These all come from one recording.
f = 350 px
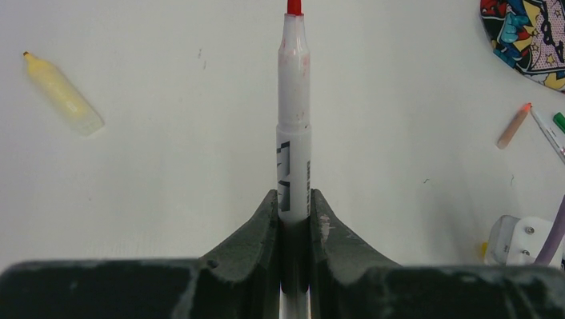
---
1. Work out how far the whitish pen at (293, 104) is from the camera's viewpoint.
3.4 inches
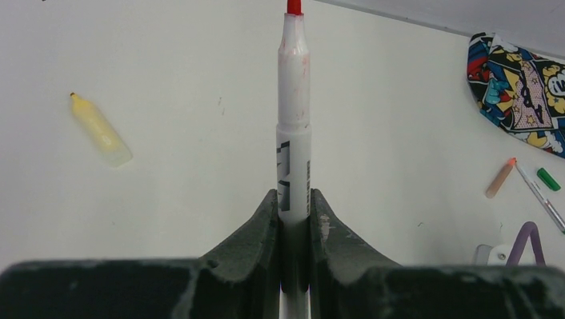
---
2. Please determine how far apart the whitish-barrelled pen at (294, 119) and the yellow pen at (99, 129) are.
14.2 inches
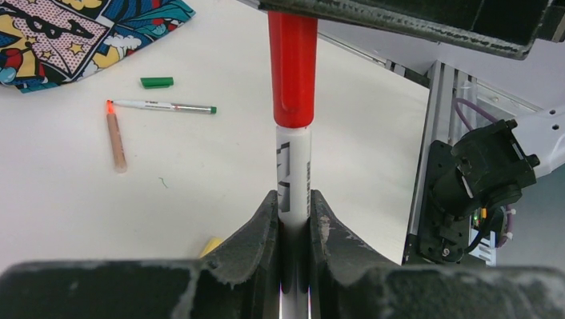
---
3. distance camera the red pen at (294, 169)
3.8 inches
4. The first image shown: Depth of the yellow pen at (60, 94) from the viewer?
13.3 inches
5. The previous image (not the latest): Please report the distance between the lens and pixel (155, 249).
14.1 inches
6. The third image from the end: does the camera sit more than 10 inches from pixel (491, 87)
yes
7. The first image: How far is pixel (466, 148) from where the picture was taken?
17.5 inches
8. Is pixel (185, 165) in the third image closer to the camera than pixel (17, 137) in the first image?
no
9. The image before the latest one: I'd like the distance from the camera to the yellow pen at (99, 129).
15.2 inches
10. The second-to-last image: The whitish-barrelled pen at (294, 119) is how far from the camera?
3.5 inches
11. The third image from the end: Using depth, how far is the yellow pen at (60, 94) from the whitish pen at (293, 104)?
13.1 inches
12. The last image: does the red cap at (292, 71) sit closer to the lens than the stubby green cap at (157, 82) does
yes
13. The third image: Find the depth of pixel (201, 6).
22.9 inches
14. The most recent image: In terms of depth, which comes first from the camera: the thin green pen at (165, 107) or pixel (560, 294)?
pixel (560, 294)
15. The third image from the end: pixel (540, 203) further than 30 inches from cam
no
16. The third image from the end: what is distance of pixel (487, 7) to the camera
20.6 inches
